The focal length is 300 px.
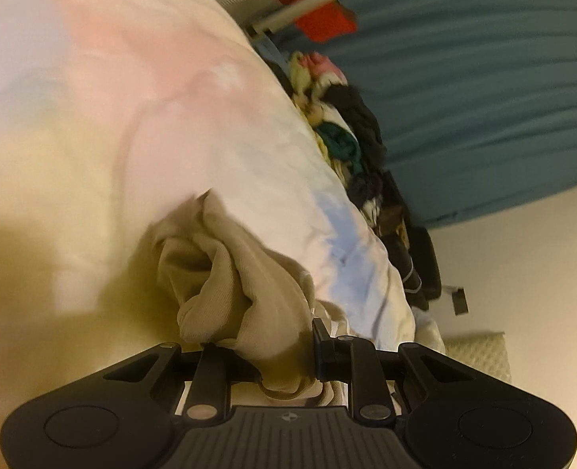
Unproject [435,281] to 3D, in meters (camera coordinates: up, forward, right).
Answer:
(-0.283, 1.665, 0.916)

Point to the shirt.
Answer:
(243, 295)

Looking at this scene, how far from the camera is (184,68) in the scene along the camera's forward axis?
0.31 metres

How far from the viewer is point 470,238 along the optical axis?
1721 mm

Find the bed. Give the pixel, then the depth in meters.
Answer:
(88, 145), 0.189 meters

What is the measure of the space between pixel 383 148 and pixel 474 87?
624mm

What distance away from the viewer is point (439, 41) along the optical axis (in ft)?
3.41

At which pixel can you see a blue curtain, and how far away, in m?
(485, 97), 1.143 m

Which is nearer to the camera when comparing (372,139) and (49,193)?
(49,193)

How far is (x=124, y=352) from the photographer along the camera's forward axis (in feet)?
0.56

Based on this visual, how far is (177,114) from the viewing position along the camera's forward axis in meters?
0.28

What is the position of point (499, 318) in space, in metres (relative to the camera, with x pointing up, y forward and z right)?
(-0.489, 1.410, 1.295)

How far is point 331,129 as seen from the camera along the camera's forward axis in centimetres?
115.4

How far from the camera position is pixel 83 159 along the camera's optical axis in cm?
18.3

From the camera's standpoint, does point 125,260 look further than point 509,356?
No

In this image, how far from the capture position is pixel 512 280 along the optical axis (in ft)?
4.76

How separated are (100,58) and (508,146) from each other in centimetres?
180.3

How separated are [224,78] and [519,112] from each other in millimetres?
1579

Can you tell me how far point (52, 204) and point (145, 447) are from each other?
0.604 feet

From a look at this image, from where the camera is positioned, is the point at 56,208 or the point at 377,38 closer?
the point at 56,208
